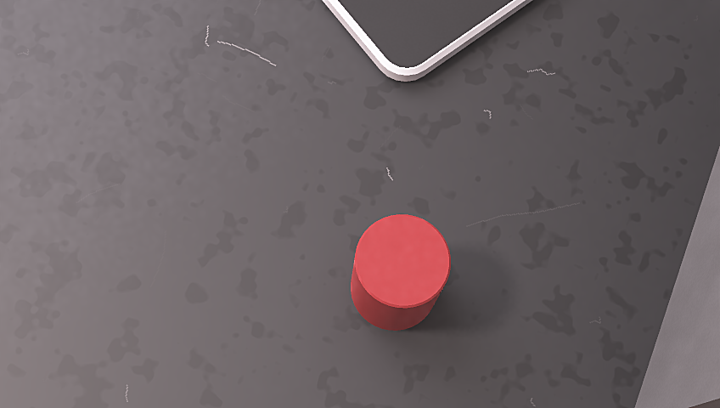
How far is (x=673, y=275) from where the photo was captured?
1.069 ft

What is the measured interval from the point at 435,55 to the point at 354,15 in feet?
0.101

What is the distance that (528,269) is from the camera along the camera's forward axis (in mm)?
324

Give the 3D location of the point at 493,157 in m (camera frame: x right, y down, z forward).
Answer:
(0.045, -0.016, 0.336)

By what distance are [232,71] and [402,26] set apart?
0.198 ft

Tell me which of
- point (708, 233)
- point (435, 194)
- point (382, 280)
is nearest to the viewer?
point (382, 280)

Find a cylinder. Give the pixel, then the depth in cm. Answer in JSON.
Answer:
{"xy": [399, 271], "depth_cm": 28.5}

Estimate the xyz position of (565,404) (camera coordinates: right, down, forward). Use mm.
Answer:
(64, 63, 312)

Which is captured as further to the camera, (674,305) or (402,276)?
(674,305)

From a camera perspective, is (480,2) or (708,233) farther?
(480,2)

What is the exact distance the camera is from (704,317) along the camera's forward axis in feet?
0.916

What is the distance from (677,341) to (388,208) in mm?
99

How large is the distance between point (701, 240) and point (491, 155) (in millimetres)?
73

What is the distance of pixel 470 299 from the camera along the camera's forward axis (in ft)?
1.052

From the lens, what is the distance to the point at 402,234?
0.946 feet

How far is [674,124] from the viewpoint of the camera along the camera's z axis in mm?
342

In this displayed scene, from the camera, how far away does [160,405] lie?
30.6 cm

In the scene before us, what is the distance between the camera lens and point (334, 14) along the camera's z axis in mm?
347
